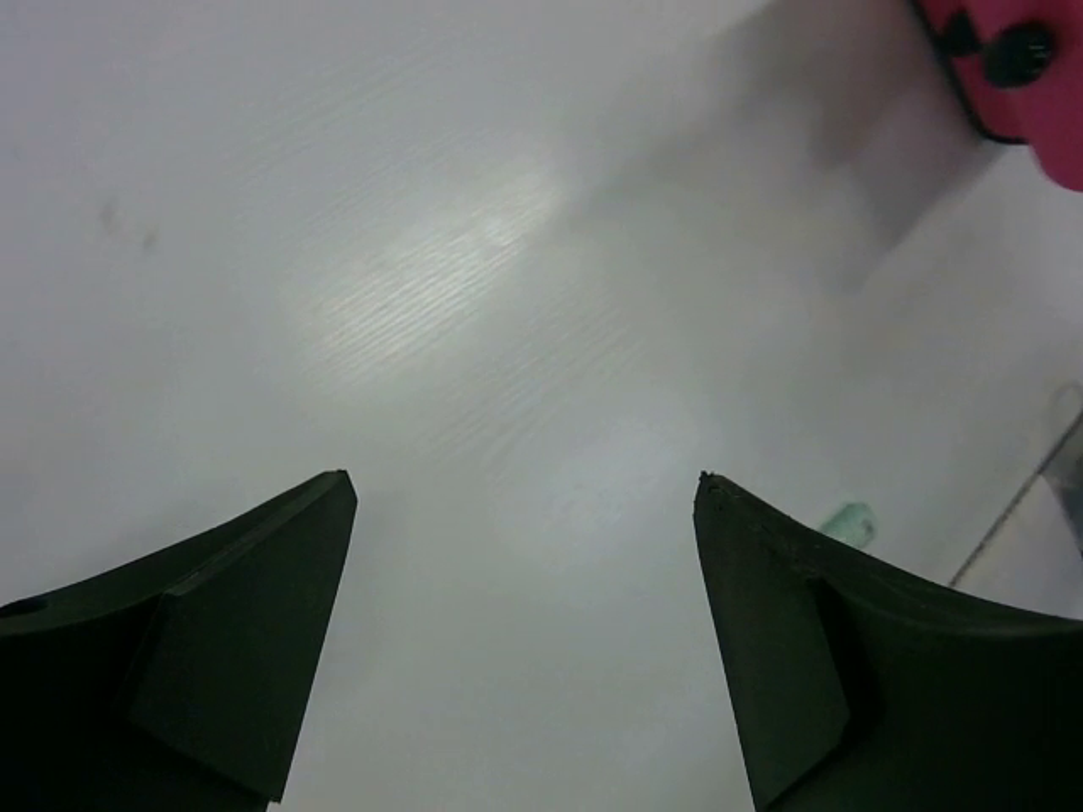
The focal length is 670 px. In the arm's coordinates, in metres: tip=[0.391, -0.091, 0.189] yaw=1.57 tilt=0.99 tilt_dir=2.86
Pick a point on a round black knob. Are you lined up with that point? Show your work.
Round black knob: at (1017, 58)
Where the gripper would land if lowered vertically: (388, 470)
Gap right in the picture: about 0.283 m
Gap up in the picture: about 0.197 m
Picture right, in the arm's axes = (cos(yaw), sin(yaw)) = (cos(1.57), sin(1.57)) = (0.001, 1.000)
Picture up, in the arm's axes = (-sin(yaw), cos(yaw)) = (-1.000, 0.001)
Move = gap right * picture right + gap up * picture up = 0.283 * (0.001, 1.000) + 0.197 * (-1.000, 0.001) = (-0.197, 0.283) m
Target = tip + move = (0.391, -0.091) + (-0.197, 0.283) = (0.194, 0.192) m
Distance to move = sqrt((-0.197)^2 + 0.283^2) = 0.345 m
Lined up (within 0.02 m)? 0.345 >= 0.02, so no
